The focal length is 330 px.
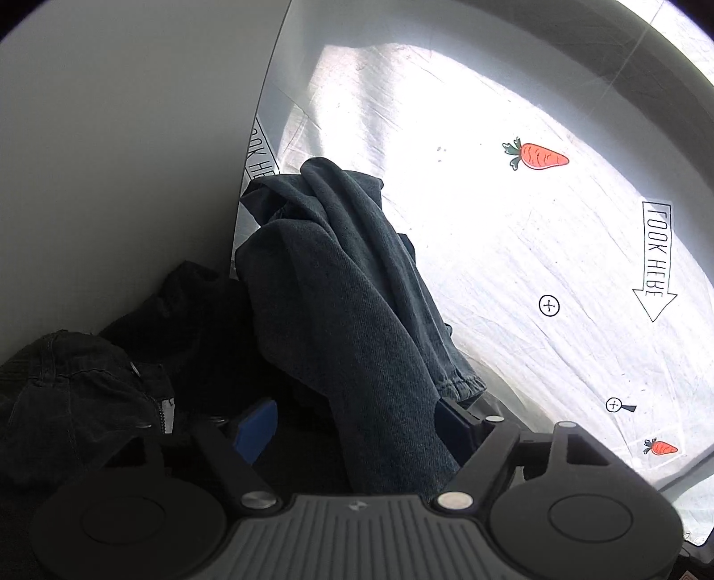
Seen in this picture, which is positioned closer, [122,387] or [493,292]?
[122,387]

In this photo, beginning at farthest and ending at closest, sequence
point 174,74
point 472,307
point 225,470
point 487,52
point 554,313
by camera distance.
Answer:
point 472,307, point 554,313, point 487,52, point 174,74, point 225,470

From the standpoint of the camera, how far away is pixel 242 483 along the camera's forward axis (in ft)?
0.217

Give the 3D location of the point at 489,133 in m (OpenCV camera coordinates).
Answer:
(0.139, -0.200, 0.286)

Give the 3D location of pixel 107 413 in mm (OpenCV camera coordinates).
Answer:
(-141, 50, 146)

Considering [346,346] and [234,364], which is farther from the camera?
[234,364]

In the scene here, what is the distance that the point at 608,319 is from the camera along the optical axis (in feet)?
1.040

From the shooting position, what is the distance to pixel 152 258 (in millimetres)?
239

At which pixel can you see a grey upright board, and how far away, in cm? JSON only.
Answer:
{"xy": [125, 147], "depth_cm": 16.5}

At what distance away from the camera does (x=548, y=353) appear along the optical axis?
38.2cm

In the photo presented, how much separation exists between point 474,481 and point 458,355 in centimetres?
22.8

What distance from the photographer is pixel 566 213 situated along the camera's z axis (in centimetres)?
29.0

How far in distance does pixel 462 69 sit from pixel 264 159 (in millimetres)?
234

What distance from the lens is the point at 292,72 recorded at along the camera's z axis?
259 mm

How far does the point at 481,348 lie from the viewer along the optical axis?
0.428 m

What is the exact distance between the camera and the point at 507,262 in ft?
1.164

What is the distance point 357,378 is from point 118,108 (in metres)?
0.241

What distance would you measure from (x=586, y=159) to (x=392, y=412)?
0.310 m
